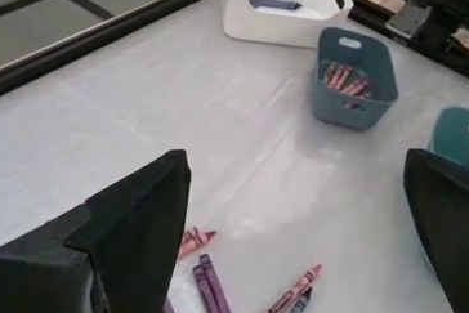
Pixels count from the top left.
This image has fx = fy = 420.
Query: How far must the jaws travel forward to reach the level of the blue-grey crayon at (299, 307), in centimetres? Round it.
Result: 18 cm.
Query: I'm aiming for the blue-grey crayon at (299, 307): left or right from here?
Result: Right.
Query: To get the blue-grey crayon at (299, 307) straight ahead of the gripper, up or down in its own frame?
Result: Down.
